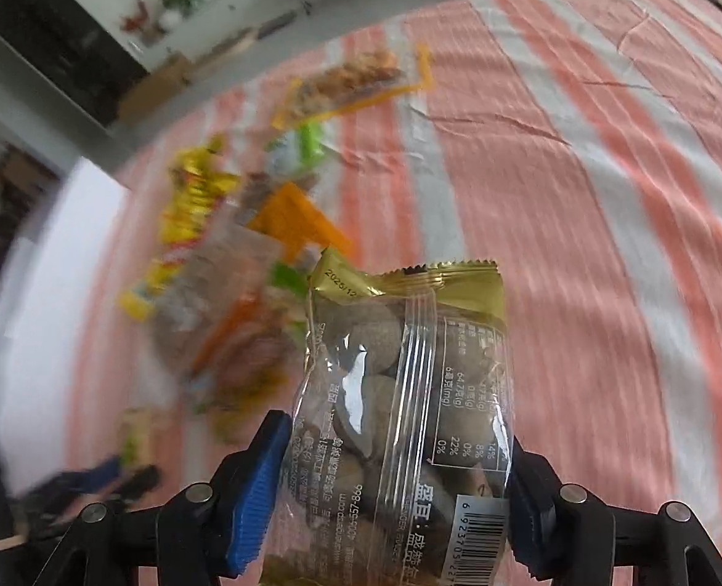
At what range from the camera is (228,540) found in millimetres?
63

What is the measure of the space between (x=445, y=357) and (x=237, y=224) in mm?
222

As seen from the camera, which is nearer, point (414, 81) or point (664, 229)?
point (664, 229)

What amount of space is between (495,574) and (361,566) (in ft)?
0.114

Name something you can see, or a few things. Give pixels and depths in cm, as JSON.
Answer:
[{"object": "pink-and-white striped cloth", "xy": [663, 282], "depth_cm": 15.2}]

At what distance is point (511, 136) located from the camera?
23.1 cm

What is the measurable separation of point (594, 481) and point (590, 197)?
0.155 meters

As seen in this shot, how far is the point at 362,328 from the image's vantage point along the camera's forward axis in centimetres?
11.1

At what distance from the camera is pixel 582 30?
25.3 cm

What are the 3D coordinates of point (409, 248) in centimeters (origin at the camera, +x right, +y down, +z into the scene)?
(2.9, -2.7, 22.8)

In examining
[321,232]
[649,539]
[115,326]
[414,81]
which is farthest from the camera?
[115,326]

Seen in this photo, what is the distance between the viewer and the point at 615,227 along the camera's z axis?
0.577 ft

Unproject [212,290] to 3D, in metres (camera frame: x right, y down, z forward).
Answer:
(-0.097, -0.003, 0.237)

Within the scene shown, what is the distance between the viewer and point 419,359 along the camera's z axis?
0.101m

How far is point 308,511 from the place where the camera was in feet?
0.295

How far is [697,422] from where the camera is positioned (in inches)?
4.67

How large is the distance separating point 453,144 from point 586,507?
0.791 ft

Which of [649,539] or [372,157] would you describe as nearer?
[649,539]
